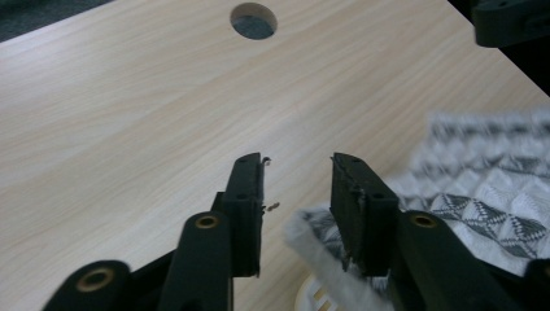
> What distance is there between the surface at <370, 250> and the surface at <51, 200>, in centimetres? Leave out the unit.
22.3
> What distance is there between the surface at <191, 148> and the surface at <374, 31>, in centimetres? Leave out the unit.
23.7
> What distance is there between the surface at <384, 112> and the surface at <222, 213>, in centimetres? Leave out the unit.
24.4
